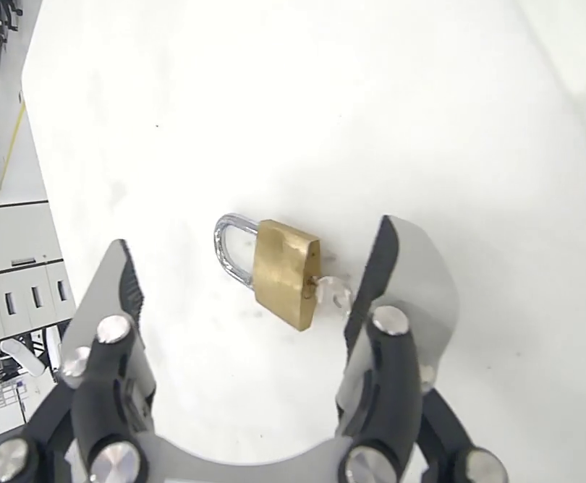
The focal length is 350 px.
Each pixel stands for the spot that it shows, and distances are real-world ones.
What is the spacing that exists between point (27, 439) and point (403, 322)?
0.284 ft

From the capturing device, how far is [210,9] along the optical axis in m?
0.167

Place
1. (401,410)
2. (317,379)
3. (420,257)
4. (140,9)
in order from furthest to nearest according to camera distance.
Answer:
(140,9) > (317,379) > (420,257) > (401,410)

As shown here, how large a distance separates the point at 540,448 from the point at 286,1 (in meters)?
0.181

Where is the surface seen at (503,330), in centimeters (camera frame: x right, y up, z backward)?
(6.4, -2.7, -11.6)

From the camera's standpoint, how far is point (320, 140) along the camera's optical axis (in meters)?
0.143

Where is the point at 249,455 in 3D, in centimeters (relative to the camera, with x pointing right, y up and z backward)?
(-2.9, -14.9, -23.9)

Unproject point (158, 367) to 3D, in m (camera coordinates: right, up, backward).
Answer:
(-0.128, -0.123, -0.320)

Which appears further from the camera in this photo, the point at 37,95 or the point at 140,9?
the point at 37,95

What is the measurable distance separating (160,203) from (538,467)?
0.236 m

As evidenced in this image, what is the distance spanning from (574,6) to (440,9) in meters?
0.033

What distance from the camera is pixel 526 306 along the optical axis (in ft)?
0.365

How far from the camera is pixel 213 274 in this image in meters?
0.215

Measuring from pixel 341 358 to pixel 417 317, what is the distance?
0.079 meters

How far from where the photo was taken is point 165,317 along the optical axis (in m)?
0.281

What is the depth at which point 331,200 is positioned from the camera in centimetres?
14.6

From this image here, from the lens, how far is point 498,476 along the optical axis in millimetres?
75

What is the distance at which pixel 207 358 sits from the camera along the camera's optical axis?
247 millimetres

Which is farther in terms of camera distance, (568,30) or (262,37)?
(262,37)

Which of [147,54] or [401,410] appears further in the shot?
[147,54]

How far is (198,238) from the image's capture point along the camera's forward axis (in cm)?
21.8

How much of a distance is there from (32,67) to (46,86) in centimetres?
7.2

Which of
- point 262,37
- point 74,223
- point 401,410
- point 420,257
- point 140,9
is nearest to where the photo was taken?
point 401,410
